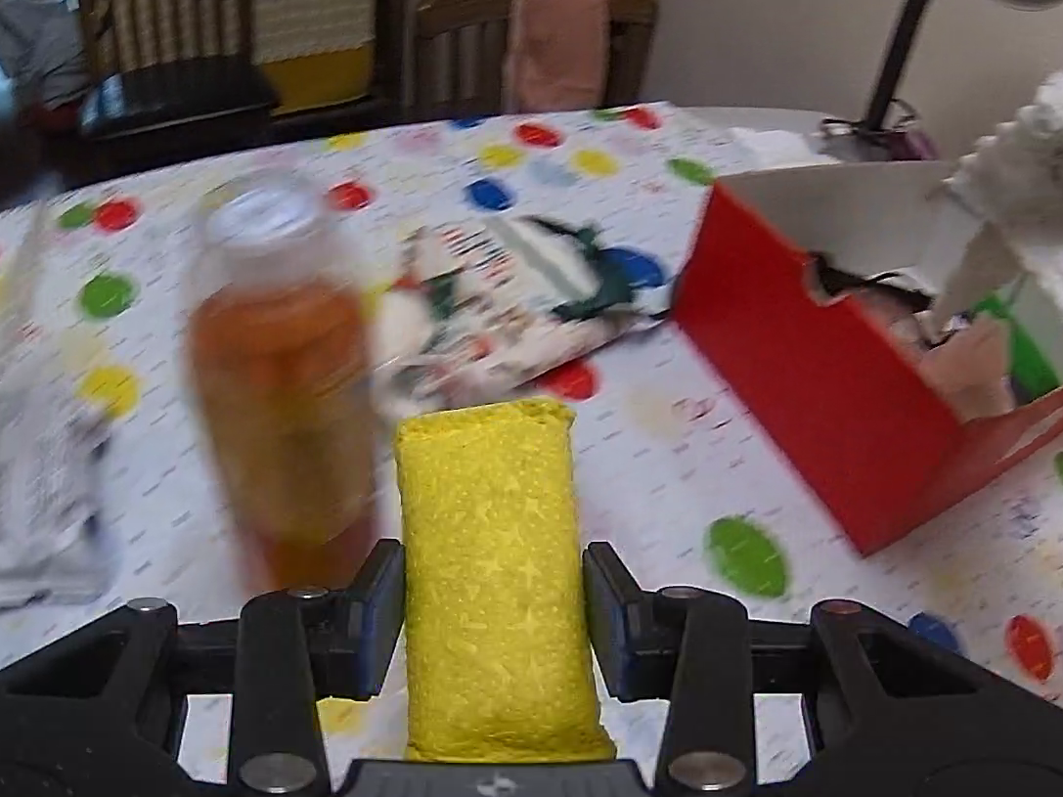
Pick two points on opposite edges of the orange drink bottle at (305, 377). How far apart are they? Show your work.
True size ≈ 5.8 cm
Opposite edges: (189, 386), (372, 373)
Size in pixels = √((372 - 189)² + (386 - 373)²) = 183 px
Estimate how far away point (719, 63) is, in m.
1.012
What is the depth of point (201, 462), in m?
0.349
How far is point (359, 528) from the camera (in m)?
0.264
